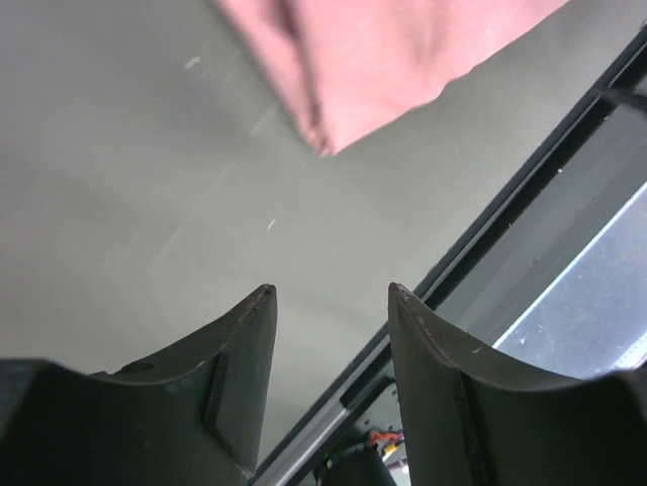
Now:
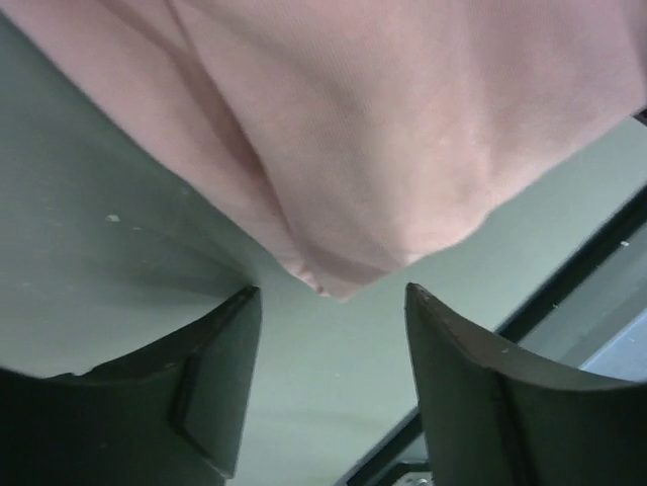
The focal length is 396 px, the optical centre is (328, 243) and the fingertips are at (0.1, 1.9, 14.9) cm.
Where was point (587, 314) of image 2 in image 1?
[537, 237]
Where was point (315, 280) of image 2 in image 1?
[319, 138]
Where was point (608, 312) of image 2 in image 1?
[554, 239]
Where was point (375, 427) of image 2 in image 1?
[364, 326]
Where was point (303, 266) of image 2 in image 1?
[311, 121]
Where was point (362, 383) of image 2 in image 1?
[353, 268]
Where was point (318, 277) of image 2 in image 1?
[321, 134]
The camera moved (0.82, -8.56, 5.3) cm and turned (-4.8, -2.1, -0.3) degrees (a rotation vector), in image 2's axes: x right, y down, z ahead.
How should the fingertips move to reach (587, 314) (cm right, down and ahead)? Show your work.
In image 1: (537, 237)
Lens distortion: small
With the camera's turn undone = (537, 237) rotated by (4.8, 2.1, 0.3) degrees = (557, 204)
Parallax in y = 204 - 314 = -110 px
Pixels from centre = 204 - 243 = -39 px
Depth = (focal length × move down - pixels from centre × move ahead) / parallax = (396 × (-8.56) - (-39) × 5.3) / (-110) = (-3389.76 - (-206.7)) / (-110) = -3183.06 / (-110) = 28.9 cm
Right of the camera ≈ 19.2 cm
Down from the camera ≈ 5.2 cm
From the fingertips = (right, down, depth) - fingertips = (19.2, 5.2, 28.9) - (0.1, 1.9, 14.9) = (19.1, 3.3, 14.0) cm
Would closing now pinch that exact spot? no
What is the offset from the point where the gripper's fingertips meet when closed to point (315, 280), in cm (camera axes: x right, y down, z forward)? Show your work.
In image 1: (319, 138)
Lens distortion: small
With the camera's turn undone = (319, 138) rotated by (4.8, 2.1, 0.3) degrees = (334, 102)
Parallax in y = 102 - 280 = -178 px
Pixels from centre = 102 - 243 = -141 px
Depth = (focal length × move down - pixels from centre × move ahead) / parallax = (396 × (-8.56) - (-141) × 5.3) / (-178) = (-3389.76 - (-747.3)) / (-178) = -2642.46 / (-178) = 14.8 cm
Right of the camera = (x - centre x) × depth / focal length = (315 - 328) × 14.8 / 396 = -0.5 cm
Down from the camera = (y - centre y) × depth / focal length = (280 - 243) × 14.8 / 396 = 1.4 cm
From the fingertips = (right, down, depth) - fingertips = (-0.5, 1.4, 14.8) - (0.1, 1.9, 14.9) = (-0.6, -0.5, -0.1) cm
Would closing now pinch that exact spot? yes
